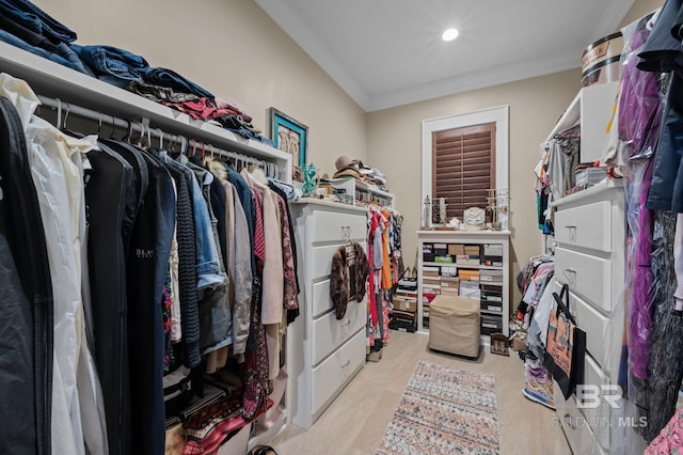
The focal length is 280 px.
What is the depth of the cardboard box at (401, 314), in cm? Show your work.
Endpoints: (390, 314), (416, 318)
Physical size: about 30.1 cm
Size in the image = sqrt((416 - 390)^2 + (318 - 314)^2) = 26 px
Depth = focal length * physical size / size in the image = 280 * 30.1 / 26 = 324.2 cm
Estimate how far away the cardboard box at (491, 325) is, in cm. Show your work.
Endpoints: (480, 323), (503, 323)
Physical size: about 23.2 cm
Size in the image = 503 - 480 = 23 px
Depth = focal length * physical size / size in the image = 280 * 23.2 / 23 = 282.4 cm
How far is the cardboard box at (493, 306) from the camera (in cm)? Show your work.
Endpoints: (480, 304), (502, 308)
Physical size: about 23.0 cm
Size in the image = sqrt((502 - 480)^2 + (308 - 304)^2) = 22 px
Depth = focal length * physical size / size in the image = 280 * 23.0 / 22 = 292.7 cm
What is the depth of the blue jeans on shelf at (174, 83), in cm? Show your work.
Endpoints: (143, 74), (214, 97)
Physical size: about 30.2 cm
Size in the image = sqrt((214 - 143)^2 + (97 - 74)^2) = 75 px
Depth = focal length * physical size / size in the image = 280 * 30.2 / 75 = 112.7 cm
